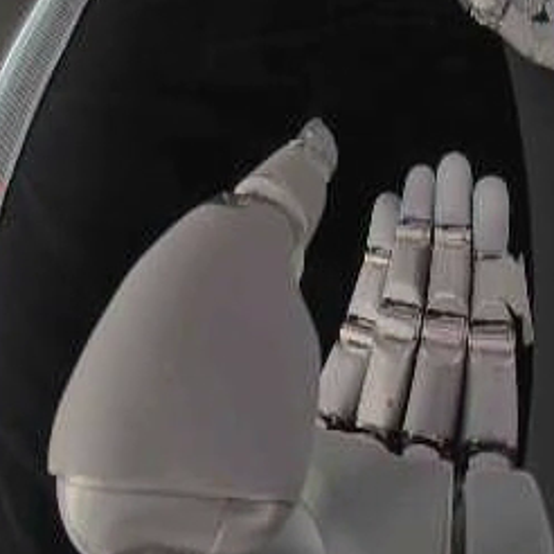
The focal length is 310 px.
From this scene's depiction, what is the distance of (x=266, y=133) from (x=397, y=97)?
0.340 meters

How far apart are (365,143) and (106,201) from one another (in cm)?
74.9

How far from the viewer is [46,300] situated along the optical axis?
82.5 centimetres

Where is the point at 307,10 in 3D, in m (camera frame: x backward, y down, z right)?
(-0.808, -0.659, 0.089)

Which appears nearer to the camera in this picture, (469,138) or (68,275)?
(469,138)

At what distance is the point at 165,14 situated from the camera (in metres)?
0.995

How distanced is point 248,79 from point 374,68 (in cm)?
35.2

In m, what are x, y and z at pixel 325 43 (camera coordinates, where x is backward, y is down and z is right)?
(-0.765, -0.526, 0.133)

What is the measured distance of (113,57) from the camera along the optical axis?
1.031m

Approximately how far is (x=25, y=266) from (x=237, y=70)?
904 millimetres

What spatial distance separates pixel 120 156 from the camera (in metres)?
0.874

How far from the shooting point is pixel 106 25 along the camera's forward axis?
1122 mm

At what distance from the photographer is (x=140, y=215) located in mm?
799

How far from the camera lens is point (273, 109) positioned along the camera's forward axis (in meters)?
0.761

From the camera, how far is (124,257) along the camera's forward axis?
781 mm

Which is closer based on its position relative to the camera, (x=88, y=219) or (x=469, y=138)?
(x=469, y=138)

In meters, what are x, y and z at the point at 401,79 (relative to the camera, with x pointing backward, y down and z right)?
(-0.686, -0.403, 0.320)

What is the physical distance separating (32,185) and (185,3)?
32.93 inches

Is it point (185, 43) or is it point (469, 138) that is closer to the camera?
point (469, 138)

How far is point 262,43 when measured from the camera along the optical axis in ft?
2.696

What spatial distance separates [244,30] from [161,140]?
0.387 m
